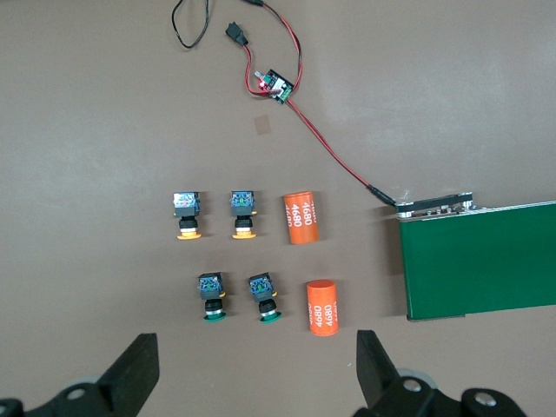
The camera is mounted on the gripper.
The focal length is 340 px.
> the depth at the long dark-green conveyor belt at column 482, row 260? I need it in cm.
roughly 48 cm
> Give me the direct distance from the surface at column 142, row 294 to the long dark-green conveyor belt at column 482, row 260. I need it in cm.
roughly 56 cm
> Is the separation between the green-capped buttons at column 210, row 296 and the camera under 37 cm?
no
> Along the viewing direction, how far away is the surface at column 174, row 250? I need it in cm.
roughly 59 cm
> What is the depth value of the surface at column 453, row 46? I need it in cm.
roughly 52 cm
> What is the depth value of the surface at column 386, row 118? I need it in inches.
roughly 21 in
